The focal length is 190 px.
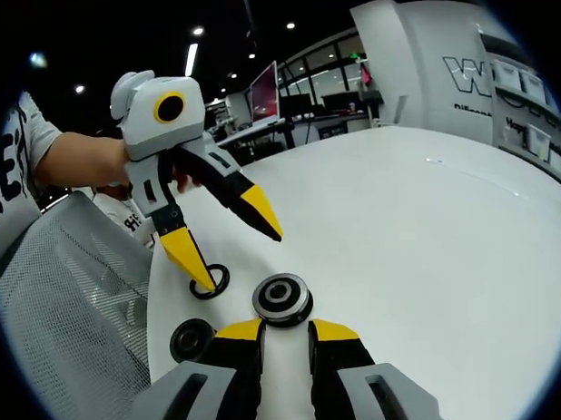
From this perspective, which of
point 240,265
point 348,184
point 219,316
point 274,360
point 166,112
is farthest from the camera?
point 348,184

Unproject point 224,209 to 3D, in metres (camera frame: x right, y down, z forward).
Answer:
(-0.099, -0.002, 0.332)

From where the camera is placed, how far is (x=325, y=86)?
2.80 meters

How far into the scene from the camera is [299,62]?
2862 millimetres

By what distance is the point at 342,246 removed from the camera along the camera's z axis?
0.586 feet

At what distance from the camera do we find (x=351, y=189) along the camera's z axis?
277mm

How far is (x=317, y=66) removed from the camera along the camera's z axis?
2.70 metres

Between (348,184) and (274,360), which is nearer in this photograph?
(274,360)

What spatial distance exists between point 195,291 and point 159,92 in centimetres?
18.6

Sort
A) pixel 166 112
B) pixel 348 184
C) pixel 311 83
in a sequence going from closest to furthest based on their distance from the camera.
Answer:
pixel 166 112, pixel 348 184, pixel 311 83

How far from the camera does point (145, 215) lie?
0.390 feet

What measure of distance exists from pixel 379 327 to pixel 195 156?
202mm

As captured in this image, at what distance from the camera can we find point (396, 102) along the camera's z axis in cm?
148.1

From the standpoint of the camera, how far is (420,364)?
63 mm

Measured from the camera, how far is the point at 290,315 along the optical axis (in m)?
0.11

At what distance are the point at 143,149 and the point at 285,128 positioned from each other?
1.937 ft

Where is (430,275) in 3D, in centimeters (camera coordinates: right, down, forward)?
(12.3, 5.1, 11.6)

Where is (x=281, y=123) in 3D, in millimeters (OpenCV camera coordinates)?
(3, -290, 602)

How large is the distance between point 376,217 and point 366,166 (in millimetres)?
183

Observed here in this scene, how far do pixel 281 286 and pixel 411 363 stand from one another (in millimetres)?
109

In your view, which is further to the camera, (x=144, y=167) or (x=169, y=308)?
(x=169, y=308)

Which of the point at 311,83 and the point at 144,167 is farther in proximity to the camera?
the point at 311,83

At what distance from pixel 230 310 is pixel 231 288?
0.03 m
